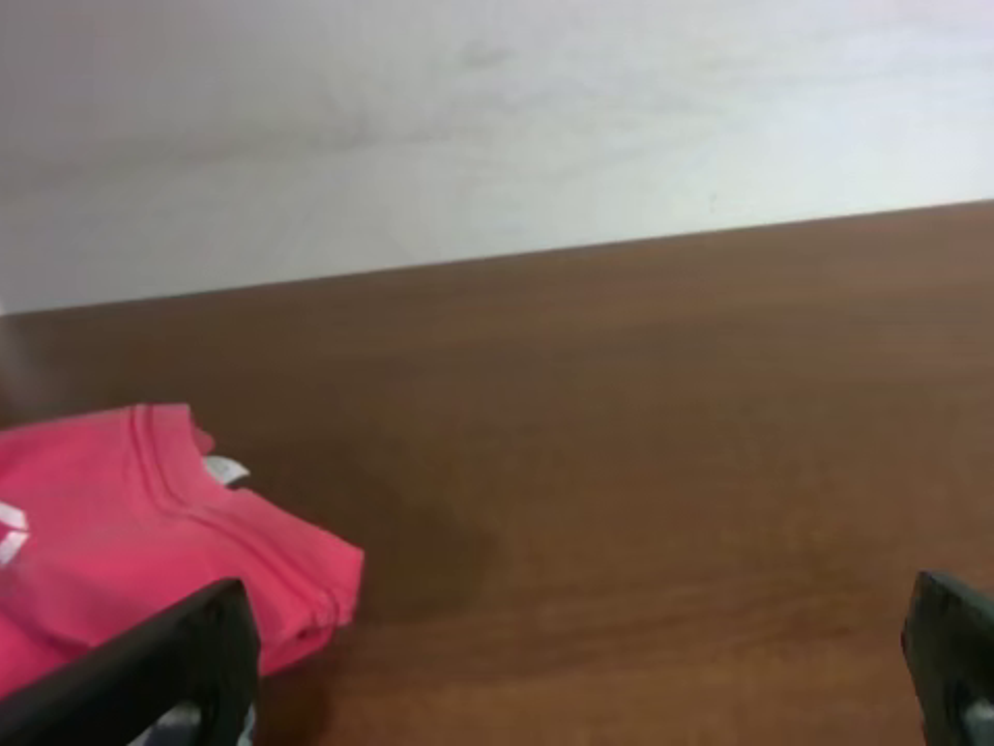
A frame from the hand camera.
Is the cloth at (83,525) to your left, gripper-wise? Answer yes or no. yes
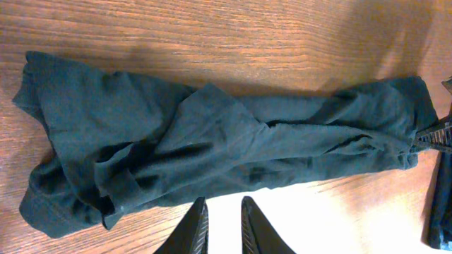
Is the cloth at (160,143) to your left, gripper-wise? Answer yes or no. yes
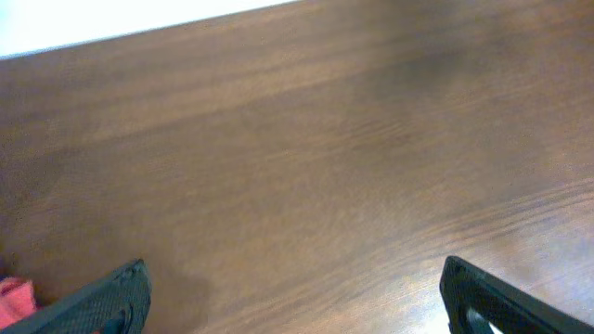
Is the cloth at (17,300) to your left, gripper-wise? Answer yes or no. yes
